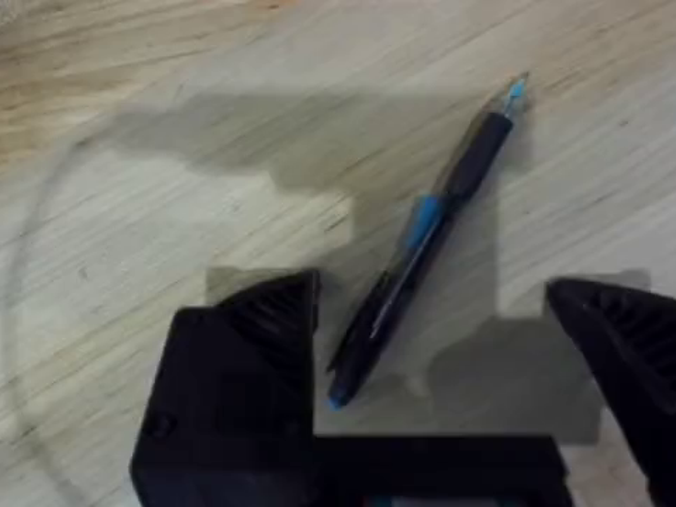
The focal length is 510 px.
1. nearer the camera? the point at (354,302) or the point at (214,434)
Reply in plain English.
Of the point at (354,302) and the point at (214,434), the lower depth value goes to the point at (214,434).
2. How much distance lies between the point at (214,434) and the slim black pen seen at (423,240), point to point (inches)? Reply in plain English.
From the point at (214,434) to the slim black pen seen at (423,240) it is 4.6 in.
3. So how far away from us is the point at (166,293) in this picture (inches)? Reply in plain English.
In camera coordinates, the point at (166,293) has a depth of 8.0 in.
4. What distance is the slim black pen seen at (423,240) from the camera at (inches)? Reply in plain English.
In camera coordinates, the slim black pen seen at (423,240) has a depth of 7.9 in.
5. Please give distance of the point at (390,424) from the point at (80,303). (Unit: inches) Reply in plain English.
The straight-line distance between the point at (390,424) and the point at (80,303) is 5.3 in.
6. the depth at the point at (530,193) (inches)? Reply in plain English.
The distance from the camera to the point at (530,193) is 8.2 in.
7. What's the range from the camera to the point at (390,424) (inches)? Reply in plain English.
From the viewpoint of this photo, the point at (390,424) is 8.4 in away.
